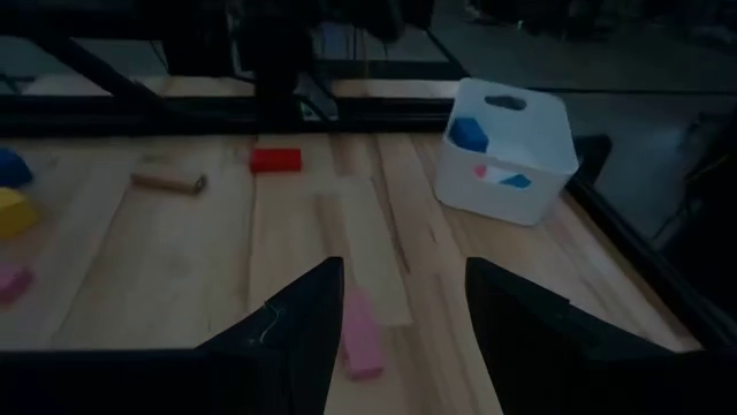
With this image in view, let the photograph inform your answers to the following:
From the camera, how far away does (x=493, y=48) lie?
354.8 cm

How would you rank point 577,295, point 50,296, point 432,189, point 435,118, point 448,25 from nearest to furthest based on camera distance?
point 50,296 < point 577,295 < point 432,189 < point 435,118 < point 448,25

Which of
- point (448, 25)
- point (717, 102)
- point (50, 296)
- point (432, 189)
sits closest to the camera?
point (50, 296)

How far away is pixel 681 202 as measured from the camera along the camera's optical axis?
2015 millimetres

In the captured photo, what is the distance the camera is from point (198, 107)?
19.98 inches

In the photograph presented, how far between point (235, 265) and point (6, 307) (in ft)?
0.556

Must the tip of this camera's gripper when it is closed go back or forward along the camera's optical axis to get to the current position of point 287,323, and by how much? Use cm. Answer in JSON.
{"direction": "back", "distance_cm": 4.3}

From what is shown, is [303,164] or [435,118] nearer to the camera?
[303,164]

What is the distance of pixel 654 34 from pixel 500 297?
19.317 feet

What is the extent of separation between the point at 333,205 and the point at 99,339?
234mm

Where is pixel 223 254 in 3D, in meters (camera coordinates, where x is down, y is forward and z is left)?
(0.042, 0.349, 0.138)

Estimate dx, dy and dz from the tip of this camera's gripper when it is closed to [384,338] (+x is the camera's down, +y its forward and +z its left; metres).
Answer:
(0.085, 0.192, 0.001)

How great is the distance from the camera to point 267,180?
1.428 ft

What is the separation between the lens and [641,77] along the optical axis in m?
3.362

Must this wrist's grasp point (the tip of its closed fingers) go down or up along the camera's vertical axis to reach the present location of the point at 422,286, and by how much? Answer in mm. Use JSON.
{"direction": "down", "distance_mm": 52}

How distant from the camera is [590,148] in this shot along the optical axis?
1.659ft

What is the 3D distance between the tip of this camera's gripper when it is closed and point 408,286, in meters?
0.239

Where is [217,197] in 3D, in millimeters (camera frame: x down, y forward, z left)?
(-12, 405, 168)

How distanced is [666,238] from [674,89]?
2.496m

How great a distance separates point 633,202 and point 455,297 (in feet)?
6.915

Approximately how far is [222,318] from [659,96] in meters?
3.934

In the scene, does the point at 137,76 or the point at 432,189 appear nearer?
the point at 432,189

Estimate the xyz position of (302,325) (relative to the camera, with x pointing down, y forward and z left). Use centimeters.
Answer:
(2.1, 6.6, 1.2)

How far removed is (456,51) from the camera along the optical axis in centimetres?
337.8

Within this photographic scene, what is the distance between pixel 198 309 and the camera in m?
0.303

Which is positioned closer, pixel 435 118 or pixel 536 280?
pixel 536 280

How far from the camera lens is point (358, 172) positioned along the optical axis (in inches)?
18.28
